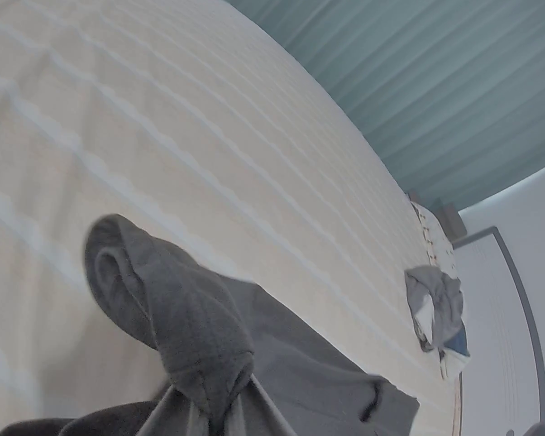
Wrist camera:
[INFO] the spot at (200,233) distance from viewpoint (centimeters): 20
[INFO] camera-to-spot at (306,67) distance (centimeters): 135
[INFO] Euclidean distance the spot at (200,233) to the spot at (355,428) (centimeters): 27
